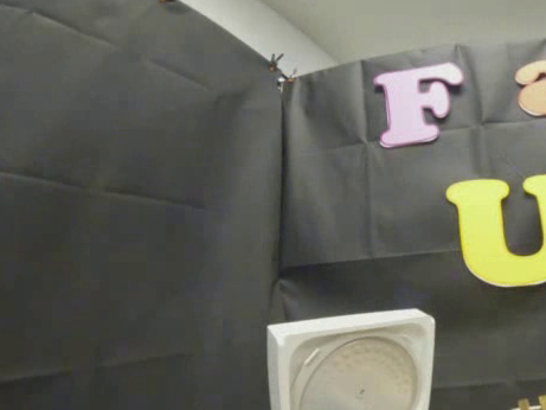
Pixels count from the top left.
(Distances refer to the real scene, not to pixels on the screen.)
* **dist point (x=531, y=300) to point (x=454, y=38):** 2.78 m.
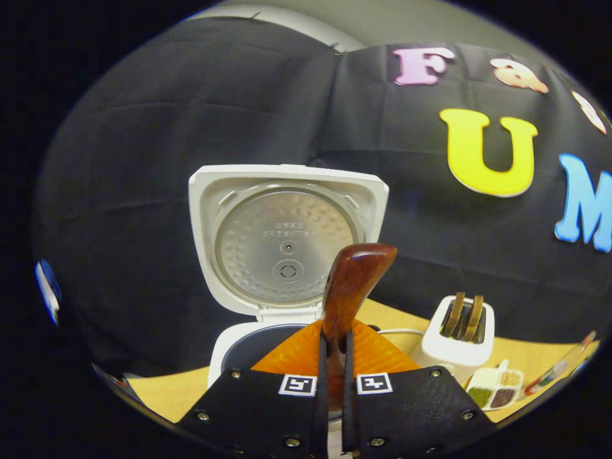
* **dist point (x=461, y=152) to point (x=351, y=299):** 0.70 m.
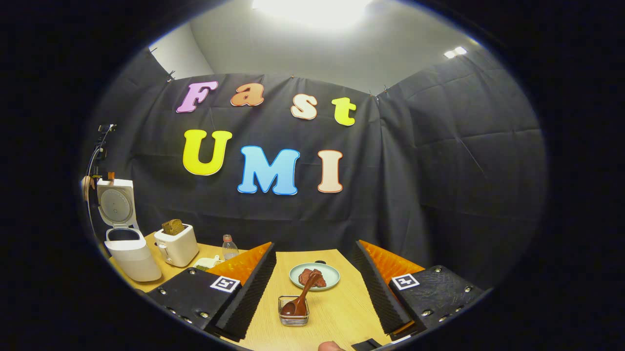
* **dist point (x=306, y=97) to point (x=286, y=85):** 0.20 m.
